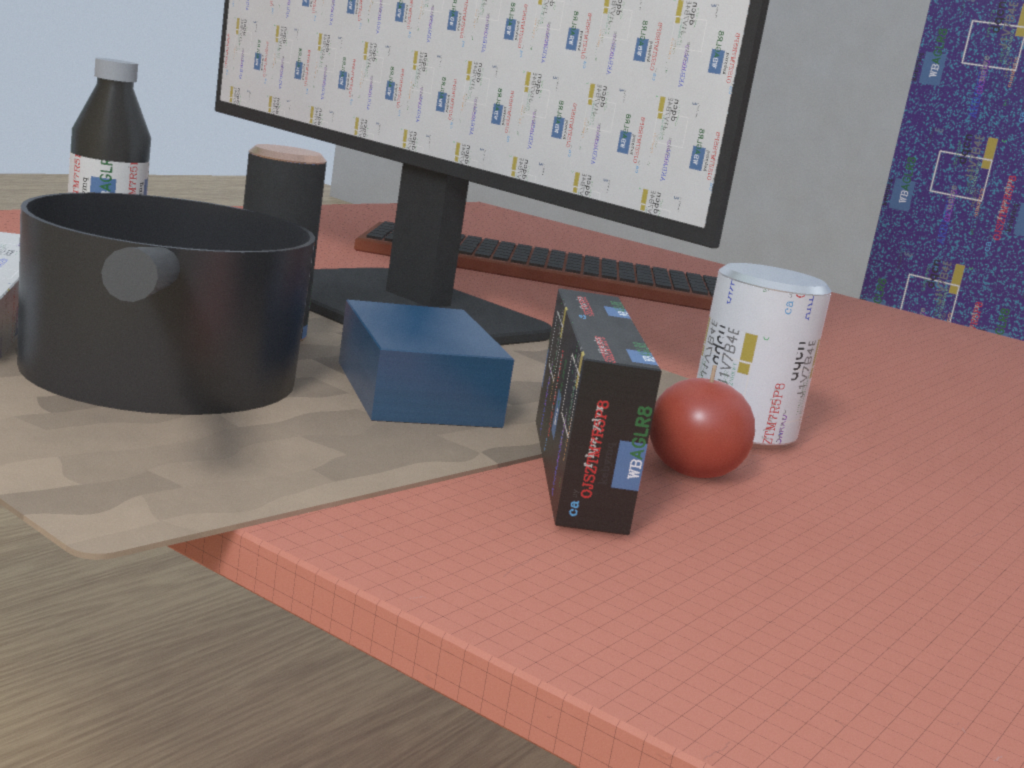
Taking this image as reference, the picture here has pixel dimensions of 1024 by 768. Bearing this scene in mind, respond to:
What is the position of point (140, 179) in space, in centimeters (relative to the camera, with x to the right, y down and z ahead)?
(-27.6, -15.2, 91.1)

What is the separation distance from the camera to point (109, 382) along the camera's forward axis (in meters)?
0.678

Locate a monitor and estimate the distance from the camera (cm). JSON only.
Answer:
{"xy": [503, 116], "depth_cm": 91.9}

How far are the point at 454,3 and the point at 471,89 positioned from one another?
0.069 metres

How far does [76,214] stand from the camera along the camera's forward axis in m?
0.776

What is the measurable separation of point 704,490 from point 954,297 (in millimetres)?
910

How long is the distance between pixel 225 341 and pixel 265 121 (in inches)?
19.24

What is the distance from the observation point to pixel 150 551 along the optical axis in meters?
2.106

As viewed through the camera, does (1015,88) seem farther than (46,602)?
No

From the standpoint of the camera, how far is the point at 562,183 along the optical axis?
2.906 feet

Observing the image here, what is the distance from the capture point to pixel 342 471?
25.39 inches

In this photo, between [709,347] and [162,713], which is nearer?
[709,347]

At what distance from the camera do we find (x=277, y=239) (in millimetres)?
802

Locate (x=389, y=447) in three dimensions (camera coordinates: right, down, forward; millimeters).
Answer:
(-69, 36, 693)

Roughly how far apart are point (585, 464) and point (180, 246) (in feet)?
1.177

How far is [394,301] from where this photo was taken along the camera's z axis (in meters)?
1.010

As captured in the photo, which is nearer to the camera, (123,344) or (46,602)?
(123,344)

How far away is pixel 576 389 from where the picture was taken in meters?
0.608

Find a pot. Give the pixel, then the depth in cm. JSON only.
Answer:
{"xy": [171, 333], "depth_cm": 67.3}
